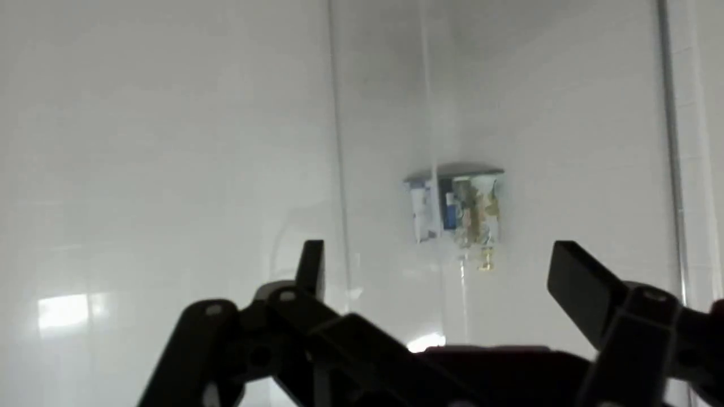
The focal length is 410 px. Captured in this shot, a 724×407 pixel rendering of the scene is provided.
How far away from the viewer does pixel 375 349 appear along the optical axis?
88mm

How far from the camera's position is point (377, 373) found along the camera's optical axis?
8.1cm

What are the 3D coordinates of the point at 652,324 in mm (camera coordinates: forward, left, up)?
(97, -67, -28)

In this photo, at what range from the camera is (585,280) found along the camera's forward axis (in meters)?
0.136

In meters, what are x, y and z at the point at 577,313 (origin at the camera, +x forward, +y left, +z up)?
(0.141, -0.072, -0.037)

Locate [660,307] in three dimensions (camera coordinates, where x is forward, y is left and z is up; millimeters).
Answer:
(111, -79, -27)

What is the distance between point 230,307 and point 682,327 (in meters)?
0.121

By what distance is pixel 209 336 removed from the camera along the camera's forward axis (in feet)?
0.318

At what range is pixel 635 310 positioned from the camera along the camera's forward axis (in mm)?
107

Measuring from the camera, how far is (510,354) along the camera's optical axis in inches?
3.83

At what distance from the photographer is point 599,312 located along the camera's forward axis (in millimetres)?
130

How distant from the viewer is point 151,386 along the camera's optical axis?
0.272ft

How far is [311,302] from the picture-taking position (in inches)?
4.44
